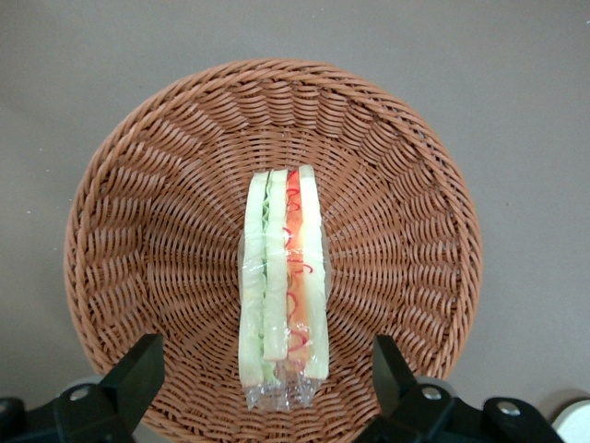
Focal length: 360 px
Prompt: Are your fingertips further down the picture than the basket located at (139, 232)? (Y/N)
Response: Y

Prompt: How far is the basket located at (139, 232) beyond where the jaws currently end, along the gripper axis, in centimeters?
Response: approx. 13.1 cm

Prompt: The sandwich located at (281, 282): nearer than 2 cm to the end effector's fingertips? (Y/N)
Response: N

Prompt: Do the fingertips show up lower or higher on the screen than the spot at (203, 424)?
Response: higher

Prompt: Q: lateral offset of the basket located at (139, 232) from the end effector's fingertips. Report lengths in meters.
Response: 0.114 m left

